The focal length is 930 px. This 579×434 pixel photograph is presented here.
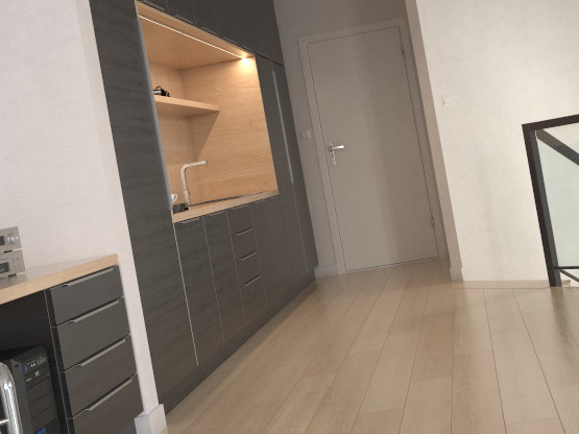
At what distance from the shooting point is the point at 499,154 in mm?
6732

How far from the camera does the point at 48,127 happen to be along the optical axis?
3755 millimetres

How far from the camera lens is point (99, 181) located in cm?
373

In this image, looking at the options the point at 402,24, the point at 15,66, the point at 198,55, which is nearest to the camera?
the point at 15,66

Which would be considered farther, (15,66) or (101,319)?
(15,66)

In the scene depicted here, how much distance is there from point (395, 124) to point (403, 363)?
408 cm

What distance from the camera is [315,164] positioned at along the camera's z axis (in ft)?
26.9

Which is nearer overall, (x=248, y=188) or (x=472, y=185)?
(x=472, y=185)

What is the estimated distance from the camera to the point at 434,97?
641cm

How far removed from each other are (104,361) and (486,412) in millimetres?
1391

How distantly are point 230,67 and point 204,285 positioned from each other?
2.66 m

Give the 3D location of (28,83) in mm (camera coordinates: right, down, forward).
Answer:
(-1046, -536, 3756)

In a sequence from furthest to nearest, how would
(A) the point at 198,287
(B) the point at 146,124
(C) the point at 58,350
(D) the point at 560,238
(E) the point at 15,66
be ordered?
1. (D) the point at 560,238
2. (A) the point at 198,287
3. (B) the point at 146,124
4. (E) the point at 15,66
5. (C) the point at 58,350

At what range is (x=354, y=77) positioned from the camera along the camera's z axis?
8076mm

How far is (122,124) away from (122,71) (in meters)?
0.27

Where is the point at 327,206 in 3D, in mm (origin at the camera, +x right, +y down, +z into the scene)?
(334, -98, 8196)

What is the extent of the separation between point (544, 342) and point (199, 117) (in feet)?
12.2

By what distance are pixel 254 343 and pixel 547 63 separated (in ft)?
11.0

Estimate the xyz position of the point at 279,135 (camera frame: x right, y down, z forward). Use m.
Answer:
(-0.08, -0.66, 7.41)

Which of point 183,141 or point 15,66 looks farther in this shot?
point 183,141

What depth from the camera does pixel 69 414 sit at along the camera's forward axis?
3155 millimetres

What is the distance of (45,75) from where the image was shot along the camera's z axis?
374 centimetres

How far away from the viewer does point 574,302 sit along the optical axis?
195 inches
